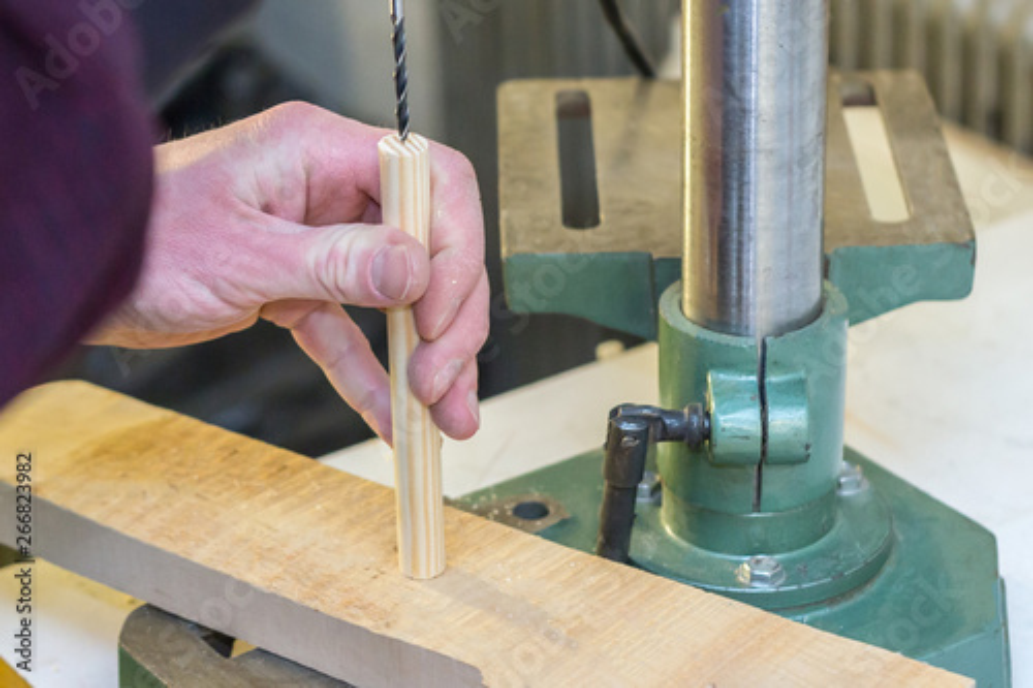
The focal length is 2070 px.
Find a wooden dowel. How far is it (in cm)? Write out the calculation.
Location: (399, 350)
Edge pixels: (395, 135), (420, 577)
Apparent size = sqrt((420 - 395)^2 + (577 - 135)^2) = 443 px
True size: about 17.4 cm
Distance from the camera = focal length * true size / apparent size = 2070 * 17.4 / 443 = 81.3 cm
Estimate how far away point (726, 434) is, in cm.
84.3
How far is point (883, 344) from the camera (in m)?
1.174
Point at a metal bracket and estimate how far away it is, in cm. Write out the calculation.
Location: (651, 203)
Edge pixels: (503, 199), (965, 211)
Apparent size = sqrt((965 - 503)^2 + (211 - 199)^2) = 462 px
True size: about 21.9 cm
Distance from the camera = focal length * true size / apparent size = 2070 * 21.9 / 462 = 98.1 cm
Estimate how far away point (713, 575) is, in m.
0.884
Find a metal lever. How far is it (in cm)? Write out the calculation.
Location: (633, 463)
Edge pixels: (596, 552), (666, 410)
Apparent size = sqrt((666 - 596)^2 + (552 - 410)^2) = 158 px
True size: about 6.5 cm
Distance from the camera = focal length * true size / apparent size = 2070 * 6.5 / 158 = 85.2 cm
